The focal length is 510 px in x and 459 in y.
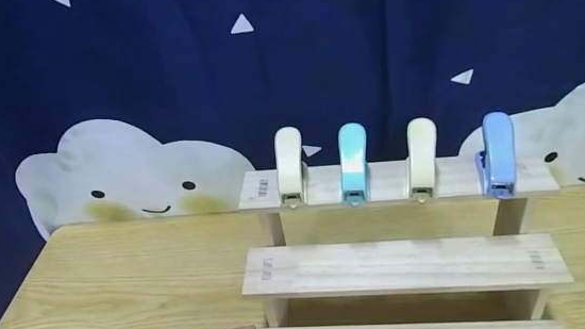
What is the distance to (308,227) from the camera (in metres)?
0.714

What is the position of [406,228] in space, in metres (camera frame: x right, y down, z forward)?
(0.151, 0.093, 0.670)

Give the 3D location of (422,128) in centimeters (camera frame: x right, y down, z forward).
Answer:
(11.8, -3.6, 47.2)

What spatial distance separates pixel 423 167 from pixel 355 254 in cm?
11.3

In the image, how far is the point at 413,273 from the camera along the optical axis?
463 millimetres

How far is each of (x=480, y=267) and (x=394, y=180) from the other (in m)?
0.118

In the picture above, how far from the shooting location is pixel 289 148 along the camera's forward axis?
1.575 feet

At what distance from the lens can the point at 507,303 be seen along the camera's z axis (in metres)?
0.555

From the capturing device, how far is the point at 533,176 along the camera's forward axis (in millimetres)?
474

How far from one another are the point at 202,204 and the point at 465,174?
0.381 metres

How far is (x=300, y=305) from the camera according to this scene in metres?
0.578

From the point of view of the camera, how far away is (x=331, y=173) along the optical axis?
20.12 inches

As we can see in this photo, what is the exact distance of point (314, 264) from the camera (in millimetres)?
482

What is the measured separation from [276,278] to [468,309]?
224mm

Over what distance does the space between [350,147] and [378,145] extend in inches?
6.70

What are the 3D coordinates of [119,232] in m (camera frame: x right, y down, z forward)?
(-0.257, 0.112, 0.745)

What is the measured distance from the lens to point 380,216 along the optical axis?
70.1 cm
